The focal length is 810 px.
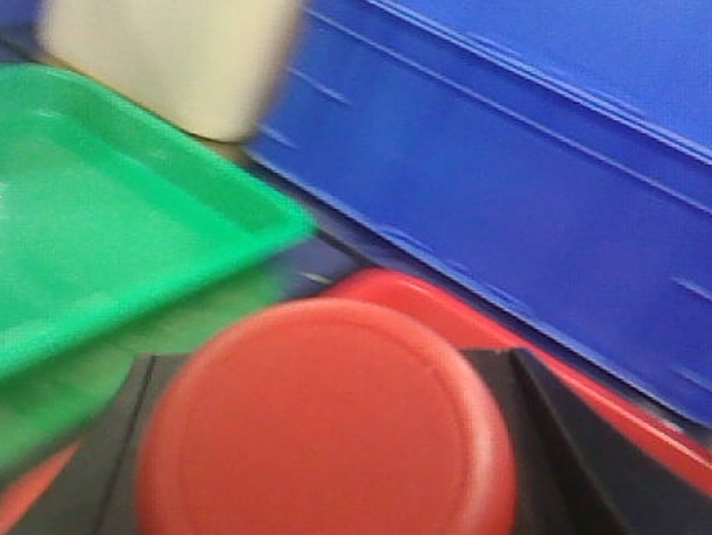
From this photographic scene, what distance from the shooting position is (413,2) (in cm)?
57.1

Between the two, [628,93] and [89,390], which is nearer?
[89,390]

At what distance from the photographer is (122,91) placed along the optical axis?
678 millimetres

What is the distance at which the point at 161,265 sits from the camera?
480 millimetres

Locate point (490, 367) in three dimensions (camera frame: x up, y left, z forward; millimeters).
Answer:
(-14, -19, 115)

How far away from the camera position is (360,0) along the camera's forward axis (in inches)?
23.03

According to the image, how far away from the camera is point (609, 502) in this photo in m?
0.080

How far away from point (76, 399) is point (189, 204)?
0.217 meters

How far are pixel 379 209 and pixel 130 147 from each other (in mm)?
192

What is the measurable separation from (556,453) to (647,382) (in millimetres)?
496

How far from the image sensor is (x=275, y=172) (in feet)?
2.158

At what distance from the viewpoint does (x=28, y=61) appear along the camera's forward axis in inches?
26.65

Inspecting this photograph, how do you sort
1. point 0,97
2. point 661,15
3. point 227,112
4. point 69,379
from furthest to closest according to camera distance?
1. point 227,112
2. point 0,97
3. point 661,15
4. point 69,379

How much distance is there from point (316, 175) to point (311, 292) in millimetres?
146

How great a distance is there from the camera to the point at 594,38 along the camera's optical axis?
0.525m

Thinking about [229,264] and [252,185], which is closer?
[229,264]

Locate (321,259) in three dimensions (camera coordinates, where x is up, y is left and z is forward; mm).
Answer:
(6, 24, 569)

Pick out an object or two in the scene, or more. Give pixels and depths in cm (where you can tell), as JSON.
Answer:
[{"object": "red tray", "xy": [676, 458]}, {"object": "red button", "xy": [328, 458], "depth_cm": 7.9}]
